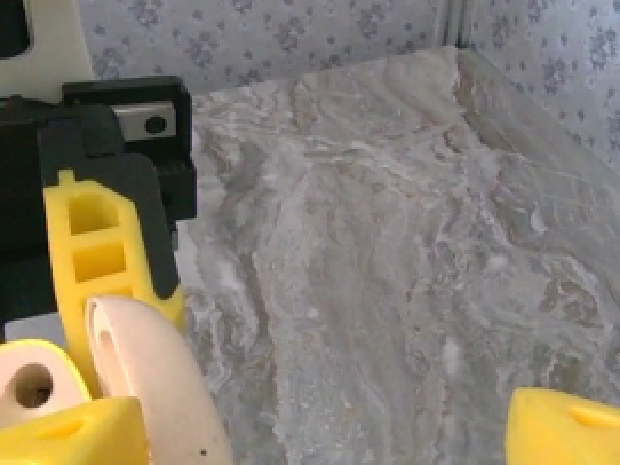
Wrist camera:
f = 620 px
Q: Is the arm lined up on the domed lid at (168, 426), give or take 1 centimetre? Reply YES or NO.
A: NO.
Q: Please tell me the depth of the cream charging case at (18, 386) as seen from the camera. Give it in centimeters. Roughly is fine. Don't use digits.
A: Ten centimetres.
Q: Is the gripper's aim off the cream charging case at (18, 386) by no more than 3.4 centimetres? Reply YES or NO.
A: NO.
